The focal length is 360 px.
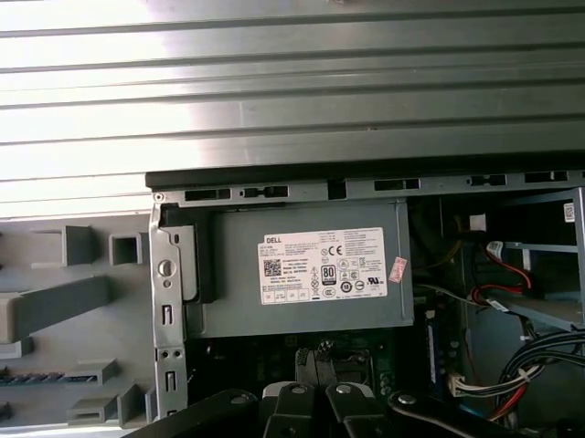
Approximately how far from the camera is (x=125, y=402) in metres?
0.336

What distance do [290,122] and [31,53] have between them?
0.287 meters

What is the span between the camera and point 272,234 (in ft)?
0.727

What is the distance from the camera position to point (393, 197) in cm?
21.9

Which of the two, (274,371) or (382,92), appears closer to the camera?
(274,371)

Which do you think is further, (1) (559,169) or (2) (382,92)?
(2) (382,92)

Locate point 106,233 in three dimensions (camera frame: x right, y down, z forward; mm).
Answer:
(-191, 10, 373)

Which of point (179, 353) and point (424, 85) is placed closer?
point (179, 353)

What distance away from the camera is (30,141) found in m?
0.380

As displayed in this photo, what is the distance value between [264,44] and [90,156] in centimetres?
22.1

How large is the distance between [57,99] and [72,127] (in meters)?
0.035

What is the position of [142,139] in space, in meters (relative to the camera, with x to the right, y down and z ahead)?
(-0.157, -0.090, 0.381)

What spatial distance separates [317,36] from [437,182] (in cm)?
25.4

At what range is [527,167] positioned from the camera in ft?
0.704

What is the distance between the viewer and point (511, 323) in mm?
374

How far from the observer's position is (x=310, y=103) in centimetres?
38.4

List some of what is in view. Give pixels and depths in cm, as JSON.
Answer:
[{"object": "slatted table", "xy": [110, 129], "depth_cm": 38.1}]

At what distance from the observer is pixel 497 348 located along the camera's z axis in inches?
14.61
